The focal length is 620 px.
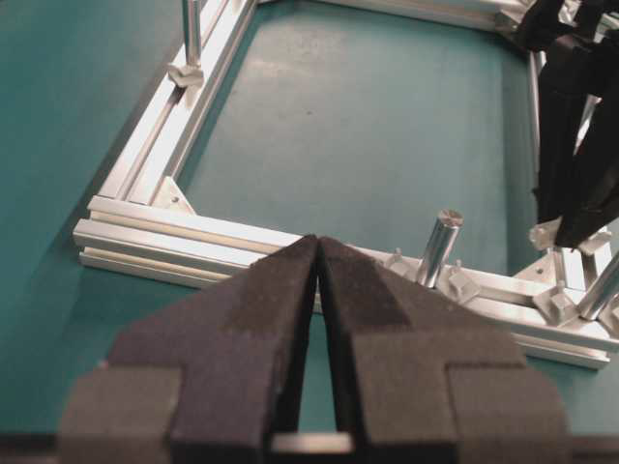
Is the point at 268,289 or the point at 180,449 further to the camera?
the point at 268,289

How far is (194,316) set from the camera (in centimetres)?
8.9

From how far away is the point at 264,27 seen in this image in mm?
535

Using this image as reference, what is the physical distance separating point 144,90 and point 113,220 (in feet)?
0.504

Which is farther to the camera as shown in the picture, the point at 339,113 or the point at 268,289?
the point at 339,113

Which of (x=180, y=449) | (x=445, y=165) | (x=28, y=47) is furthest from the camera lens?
(x=28, y=47)

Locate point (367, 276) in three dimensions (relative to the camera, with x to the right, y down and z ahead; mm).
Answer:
(12, 9, 111)

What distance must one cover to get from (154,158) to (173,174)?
0.71 inches

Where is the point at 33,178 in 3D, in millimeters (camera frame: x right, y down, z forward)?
(-172, -32, 398)

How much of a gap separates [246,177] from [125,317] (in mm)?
128

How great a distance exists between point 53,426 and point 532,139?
1.234ft

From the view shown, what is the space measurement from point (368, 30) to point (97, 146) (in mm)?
264

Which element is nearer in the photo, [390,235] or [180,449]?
[180,449]

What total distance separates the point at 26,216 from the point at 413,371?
1.159ft

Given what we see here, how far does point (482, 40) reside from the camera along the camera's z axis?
55.1 cm

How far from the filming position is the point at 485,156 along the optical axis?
1.468 ft

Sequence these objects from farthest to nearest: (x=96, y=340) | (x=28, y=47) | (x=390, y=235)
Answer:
(x=28, y=47) > (x=390, y=235) > (x=96, y=340)

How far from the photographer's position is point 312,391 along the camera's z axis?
1.036 feet

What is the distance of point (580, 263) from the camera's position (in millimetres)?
360

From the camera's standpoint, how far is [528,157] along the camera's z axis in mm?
451

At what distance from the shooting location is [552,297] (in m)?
0.332

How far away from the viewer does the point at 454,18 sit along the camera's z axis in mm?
558

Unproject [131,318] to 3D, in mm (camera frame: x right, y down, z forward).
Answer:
(-92, 50, 337)
